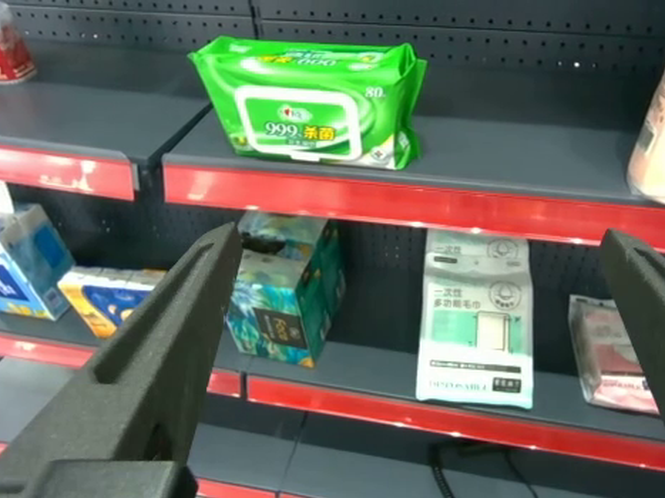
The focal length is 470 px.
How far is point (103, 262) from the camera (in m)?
0.836
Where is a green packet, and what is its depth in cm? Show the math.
Position in the image: (313, 101)
Opposite edges: (211, 99), (413, 107)
Size in pixels = √((413 - 211)² + (107 - 99)²) = 202 px
Real size ≈ 17.8 cm
Distance = focal length × real size / size in pixels = 470 × 17.8 / 202 = 41.4 cm
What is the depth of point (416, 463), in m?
0.933
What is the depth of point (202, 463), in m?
0.921
